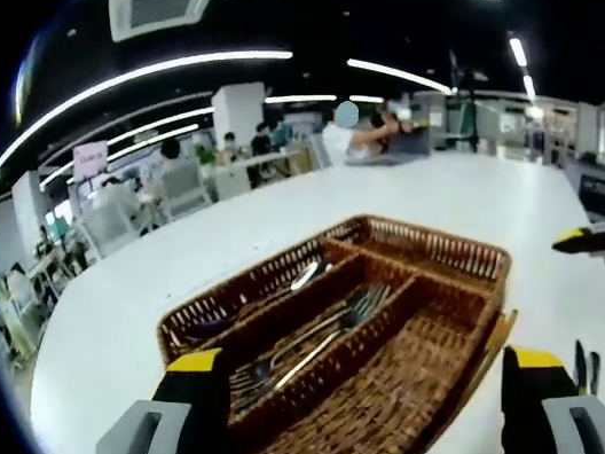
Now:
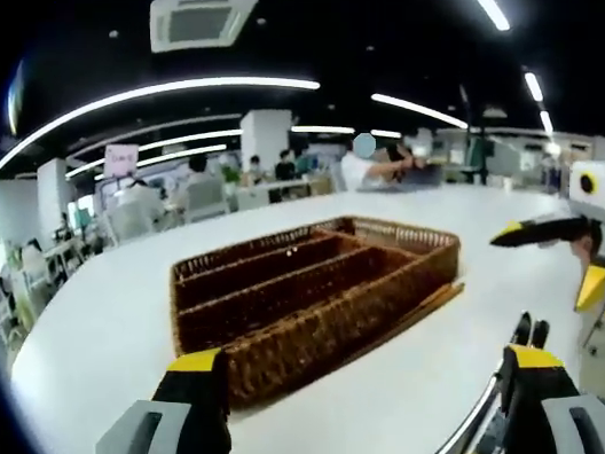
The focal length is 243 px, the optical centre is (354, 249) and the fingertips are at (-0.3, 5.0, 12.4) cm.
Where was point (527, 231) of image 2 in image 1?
[584, 238]
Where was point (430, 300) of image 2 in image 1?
[491, 342]
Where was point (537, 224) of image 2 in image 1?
[594, 233]
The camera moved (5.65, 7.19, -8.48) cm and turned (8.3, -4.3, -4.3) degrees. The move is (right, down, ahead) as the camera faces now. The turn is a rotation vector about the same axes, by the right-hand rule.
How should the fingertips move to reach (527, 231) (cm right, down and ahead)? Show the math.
In image 1: (584, 238)
Lens distortion: too large to triangulate
Depth by eye ~ 24.0 cm
Right of the camera ~ 21.0 cm
Down from the camera ~ -2.2 cm
Offset = (right, down, depth) - fingertips = (21.0, -2.2, 24.0) - (-0.3, 5.0, 12.4) = (21.3, -7.2, 11.6) cm
Is that point where the fingertips would close? no
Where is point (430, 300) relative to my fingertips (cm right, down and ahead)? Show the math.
In image 1: (491, 342)
Lens distortion: too large to triangulate
Depth by eye ~ 25.6 cm
Right of the camera ~ 8.4 cm
Down from the camera ~ 5.7 cm
Offset = (right, down, depth) - fingertips = (8.4, 5.7, 25.6) - (-0.3, 5.0, 12.4) = (8.7, 0.7, 13.2) cm
Is that point where the fingertips would close? no
